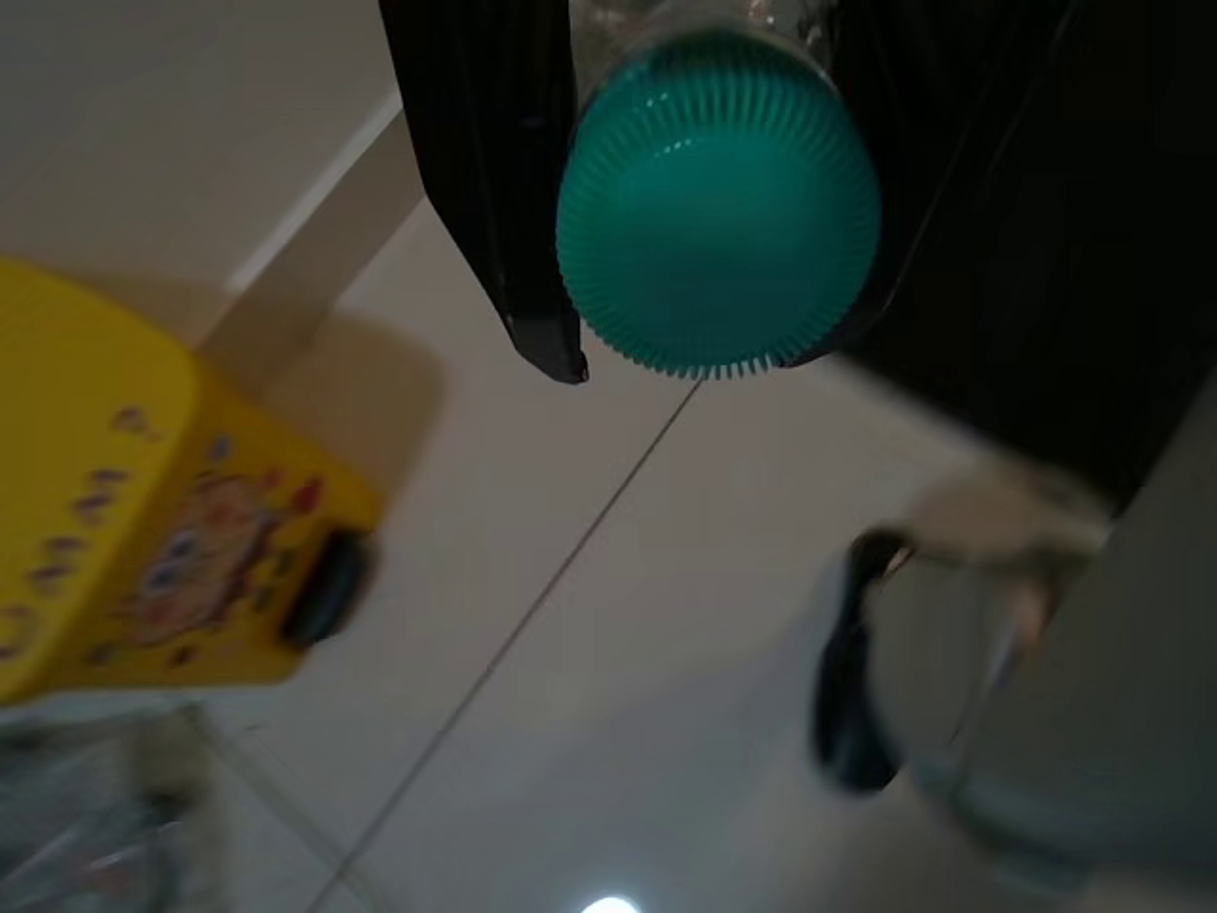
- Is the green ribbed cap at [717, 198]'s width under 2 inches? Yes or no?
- yes
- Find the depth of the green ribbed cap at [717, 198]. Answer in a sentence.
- The green ribbed cap at [717, 198] sits about 2.5 inches away.
